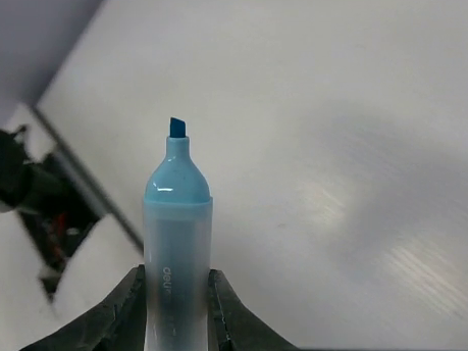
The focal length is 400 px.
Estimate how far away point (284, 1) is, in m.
0.420
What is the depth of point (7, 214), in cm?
64.6
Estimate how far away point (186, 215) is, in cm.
13.1
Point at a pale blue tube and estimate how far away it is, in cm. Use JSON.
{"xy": [177, 281], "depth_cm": 14.0}
